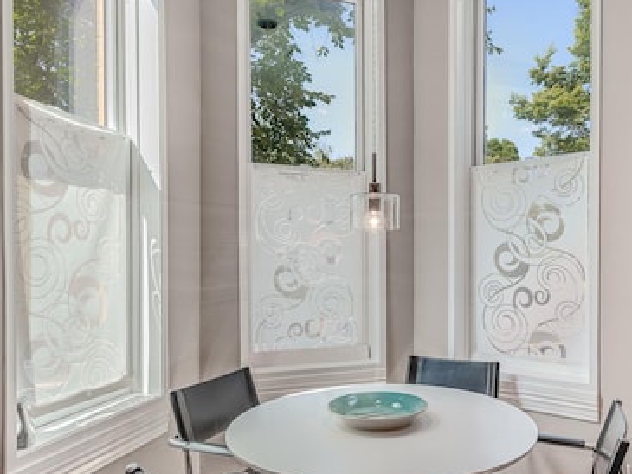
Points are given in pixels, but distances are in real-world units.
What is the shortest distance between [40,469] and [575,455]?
209 cm

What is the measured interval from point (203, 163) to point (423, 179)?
3.79 ft

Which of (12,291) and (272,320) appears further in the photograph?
(272,320)

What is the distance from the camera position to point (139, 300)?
94.6 inches

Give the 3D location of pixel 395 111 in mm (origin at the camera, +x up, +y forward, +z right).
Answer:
(701, 2976, 458)

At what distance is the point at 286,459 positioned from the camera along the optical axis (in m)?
1.51

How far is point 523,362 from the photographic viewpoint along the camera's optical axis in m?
2.54

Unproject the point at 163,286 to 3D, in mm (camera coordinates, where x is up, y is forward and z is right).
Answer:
(-214, 2402, -630)

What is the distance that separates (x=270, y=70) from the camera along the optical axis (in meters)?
2.93

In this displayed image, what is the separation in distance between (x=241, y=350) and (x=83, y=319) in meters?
0.82

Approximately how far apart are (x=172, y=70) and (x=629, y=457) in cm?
261

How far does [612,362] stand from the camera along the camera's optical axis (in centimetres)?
215

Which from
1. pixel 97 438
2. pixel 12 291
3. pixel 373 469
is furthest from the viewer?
pixel 97 438

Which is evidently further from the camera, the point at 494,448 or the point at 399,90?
the point at 399,90

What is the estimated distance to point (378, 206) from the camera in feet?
6.50

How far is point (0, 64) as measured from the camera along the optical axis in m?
1.66

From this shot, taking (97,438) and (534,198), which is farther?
(534,198)

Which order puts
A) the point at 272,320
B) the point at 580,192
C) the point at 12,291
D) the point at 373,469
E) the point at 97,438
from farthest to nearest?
the point at 272,320 > the point at 580,192 > the point at 97,438 > the point at 12,291 > the point at 373,469

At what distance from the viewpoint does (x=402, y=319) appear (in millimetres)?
2952

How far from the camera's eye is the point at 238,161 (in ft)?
9.00

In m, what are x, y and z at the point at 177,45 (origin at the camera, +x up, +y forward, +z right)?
(0.85, 2.55, -0.60)

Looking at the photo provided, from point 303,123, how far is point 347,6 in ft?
2.40

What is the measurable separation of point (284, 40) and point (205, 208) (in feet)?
3.34
